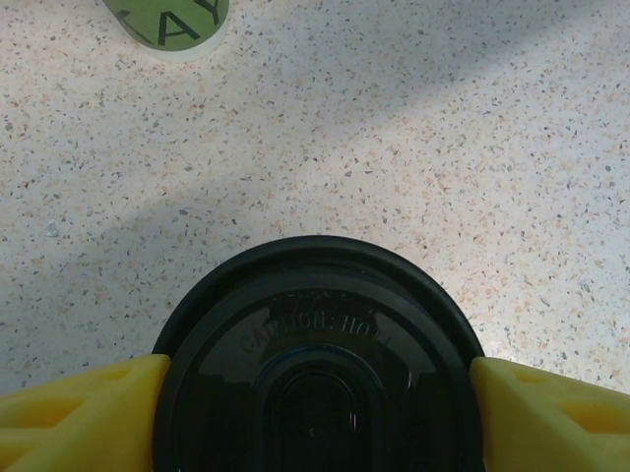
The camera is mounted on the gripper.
### What's the z-distance of the point at [409, 380] from the camera?
About 85 mm

### how far the point at [409, 380] from the point at [346, 53]
About 216 mm

### Does the takeout coffee @ [315, 364] lie beyond 100 mm of the camera?
No

